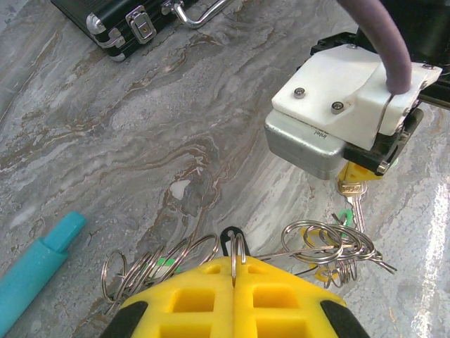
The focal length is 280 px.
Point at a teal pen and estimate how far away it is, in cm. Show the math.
Position in the image: (39, 264)
Endpoints: (19, 259), (47, 281)
Apparent span = √((47 - 19)² + (281 - 259)²) = 36 px
True span ≈ 3.1 cm
Depth = focal length · true span / apparent span = 280 · 3.1 / 36 = 24.1 cm
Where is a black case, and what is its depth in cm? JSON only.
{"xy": [133, 21], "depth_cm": 32.2}
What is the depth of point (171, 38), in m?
0.360
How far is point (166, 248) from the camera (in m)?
0.255
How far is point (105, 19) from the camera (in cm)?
30.5
